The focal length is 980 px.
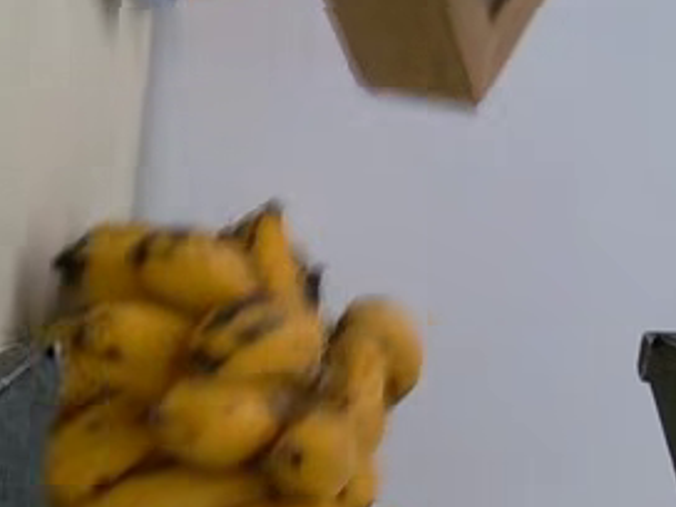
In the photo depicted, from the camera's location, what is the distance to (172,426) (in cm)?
38.9

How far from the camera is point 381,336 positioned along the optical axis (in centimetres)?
54.4

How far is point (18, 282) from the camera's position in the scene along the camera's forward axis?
45.1 cm

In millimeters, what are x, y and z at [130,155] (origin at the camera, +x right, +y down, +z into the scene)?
(-140, -66, 653)

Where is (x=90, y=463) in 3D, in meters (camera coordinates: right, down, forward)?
(-0.104, 0.088, 0.402)

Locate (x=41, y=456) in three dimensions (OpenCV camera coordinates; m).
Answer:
(-0.030, 0.020, 0.095)

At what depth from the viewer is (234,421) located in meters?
0.398

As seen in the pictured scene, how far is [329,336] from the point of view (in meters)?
0.536

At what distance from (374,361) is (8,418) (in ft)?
1.448

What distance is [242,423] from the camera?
1.311 ft

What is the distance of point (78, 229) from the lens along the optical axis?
53.0cm

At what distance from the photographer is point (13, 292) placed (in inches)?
17.48

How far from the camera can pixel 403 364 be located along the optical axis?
55.4cm

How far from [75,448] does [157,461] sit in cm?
3.5
